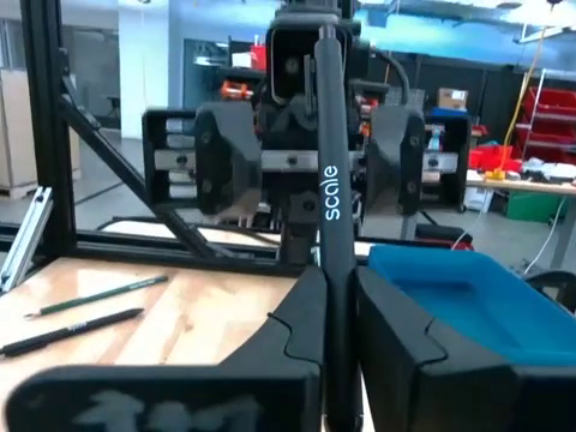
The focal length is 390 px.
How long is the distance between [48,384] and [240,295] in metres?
0.498

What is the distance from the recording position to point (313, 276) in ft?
0.320

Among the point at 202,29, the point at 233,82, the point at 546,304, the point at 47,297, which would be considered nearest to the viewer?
the point at 546,304

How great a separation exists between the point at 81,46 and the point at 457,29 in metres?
4.645

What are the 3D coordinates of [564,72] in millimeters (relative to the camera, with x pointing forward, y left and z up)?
(4492, -3308, 1714)

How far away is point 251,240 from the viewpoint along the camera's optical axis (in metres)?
0.709

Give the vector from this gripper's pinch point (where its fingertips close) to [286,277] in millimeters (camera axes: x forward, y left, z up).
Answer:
(478, 16, -74)

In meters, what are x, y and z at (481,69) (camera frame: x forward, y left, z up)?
(4.170, -2.129, 1.613)

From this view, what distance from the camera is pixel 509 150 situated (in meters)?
2.283

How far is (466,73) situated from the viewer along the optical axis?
419.5 centimetres

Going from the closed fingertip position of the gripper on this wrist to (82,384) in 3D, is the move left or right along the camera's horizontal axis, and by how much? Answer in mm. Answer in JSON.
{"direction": "left", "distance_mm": 33}

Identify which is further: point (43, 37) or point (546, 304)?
point (43, 37)

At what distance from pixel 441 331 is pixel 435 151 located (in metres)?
0.173

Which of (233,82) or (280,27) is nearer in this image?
(280,27)

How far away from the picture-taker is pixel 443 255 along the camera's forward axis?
0.574 metres

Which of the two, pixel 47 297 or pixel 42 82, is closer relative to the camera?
pixel 47 297

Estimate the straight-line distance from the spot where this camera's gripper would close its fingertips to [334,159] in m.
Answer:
0.037

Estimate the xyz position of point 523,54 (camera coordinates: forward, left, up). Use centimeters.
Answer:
(453.1, -283.1, 193.7)

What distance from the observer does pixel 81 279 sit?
1.738 feet

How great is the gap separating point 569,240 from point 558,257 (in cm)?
14.2

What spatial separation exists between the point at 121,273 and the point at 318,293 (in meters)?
0.530

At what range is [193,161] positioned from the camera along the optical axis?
223 mm

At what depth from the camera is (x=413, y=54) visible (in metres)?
4.290

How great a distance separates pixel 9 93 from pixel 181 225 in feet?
11.668

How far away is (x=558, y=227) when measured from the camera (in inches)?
148.64

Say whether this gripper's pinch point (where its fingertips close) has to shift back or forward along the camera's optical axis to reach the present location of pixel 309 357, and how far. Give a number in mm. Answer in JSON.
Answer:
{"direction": "back", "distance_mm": 49}

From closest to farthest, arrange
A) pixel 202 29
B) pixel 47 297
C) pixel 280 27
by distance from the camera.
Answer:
1. pixel 280 27
2. pixel 47 297
3. pixel 202 29
